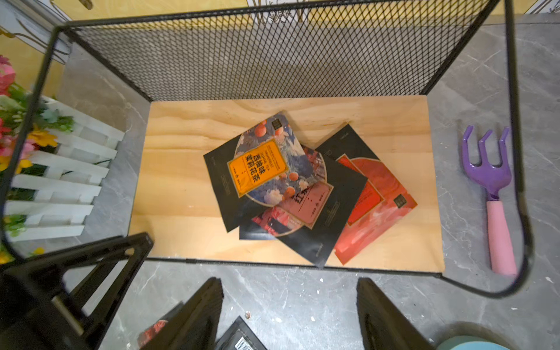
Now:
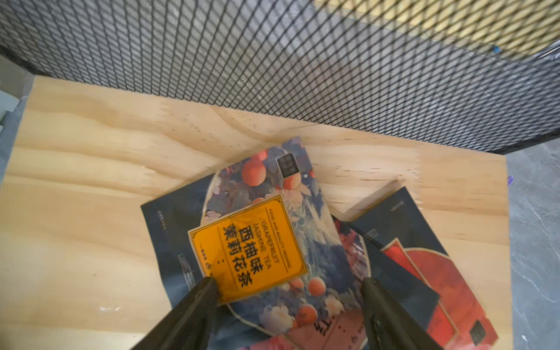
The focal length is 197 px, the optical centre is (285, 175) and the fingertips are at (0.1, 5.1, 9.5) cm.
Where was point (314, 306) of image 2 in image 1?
[293, 187]
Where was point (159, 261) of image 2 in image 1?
[213, 178]
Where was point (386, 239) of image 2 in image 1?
[338, 154]
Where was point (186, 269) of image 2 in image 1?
[224, 182]
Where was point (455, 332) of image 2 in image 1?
[382, 199]
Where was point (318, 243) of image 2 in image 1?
[293, 156]
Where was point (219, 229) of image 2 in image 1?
[243, 158]
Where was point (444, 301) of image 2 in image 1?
[375, 183]
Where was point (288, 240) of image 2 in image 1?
[277, 156]
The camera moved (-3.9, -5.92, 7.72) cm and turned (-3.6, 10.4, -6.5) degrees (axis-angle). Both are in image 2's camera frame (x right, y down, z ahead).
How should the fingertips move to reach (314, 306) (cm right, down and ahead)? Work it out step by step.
In image 1: (293, 187)
Lens distortion: small
With the camera's turn undone = (293, 187) rotated by (3.6, -10.4, 6.5) degrees = (256, 173)
Disparity in y = 173 - 306 = -133 px
Pixels from centre = 173 - 175 = -2 px
Depth = (focal length * move down - pixels from centre * move ahead) / disparity = (197 * (-5.92) - (-2) * 7.72) / (-133) = (-1166.24 - (-15.44)) / (-133) = -1150.8 / (-133) = 8.7 cm
Right of the camera ~ 1.3 cm
Down from the camera ~ 5.4 cm
From the fingertips = (right, down, depth) - fingertips = (1.3, 5.4, 8.7) - (0.1, 5.1, 9.5) = (1.2, 0.3, -0.8) cm
Would closing now pinch that exact spot? yes
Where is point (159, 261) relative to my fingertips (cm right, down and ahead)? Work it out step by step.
In image 1: (213, 178)
Lens distortion: small
With the camera's turn undone = (213, 178) rotated by (3.6, -10.4, 6.5) degrees = (170, 154)
Disparity in y = 154 - 261 = -107 px
Pixels from centre = 154 - 175 = -21 px
Depth = (focal length * move down - pixels from centre * move ahead) / disparity = (197 * (-5.92) - (-21) * 7.72) / (-107) = (-1166.24 - (-162.12)) / (-107) = -1004.12 / (-107) = 9.4 cm
Right of the camera ~ -6.1 cm
Down from the camera ~ 3.8 cm
From the fingertips = (right, down, depth) - fingertips = (-6.1, 3.8, 9.4) - (0.1, 5.1, 9.5) = (-6.2, -1.3, -0.1) cm
Would closing now pinch that exact spot? no
